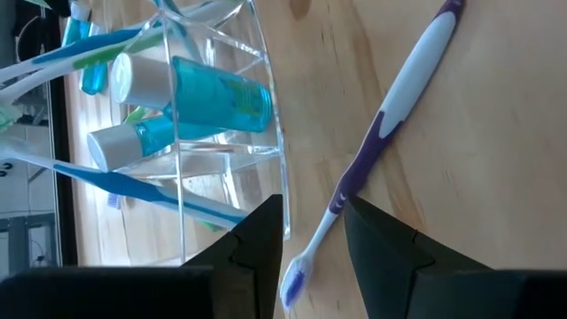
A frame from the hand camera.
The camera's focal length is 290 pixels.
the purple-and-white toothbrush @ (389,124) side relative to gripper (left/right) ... right
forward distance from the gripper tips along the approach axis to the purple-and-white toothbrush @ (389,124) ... 4 centimeters
